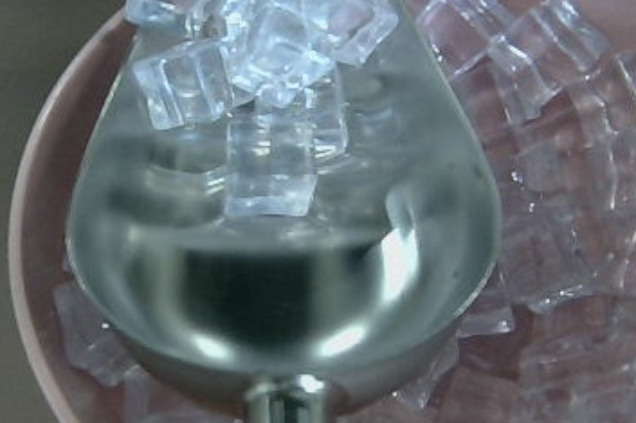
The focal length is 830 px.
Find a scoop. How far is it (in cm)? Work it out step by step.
Position in the image: (290, 321)
Edge pixels: (178, 390), (496, 242)
Apparent span = √((496 - 178)² + (390 - 242)²) = 351 px
Real span ≈ 6.8 cm
Depth = focal length × real span / apparent span = 830 × 6.8 / 351 = 16.1 cm
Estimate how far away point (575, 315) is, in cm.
23.9
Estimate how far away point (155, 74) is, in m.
0.183
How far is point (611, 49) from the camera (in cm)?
25.3
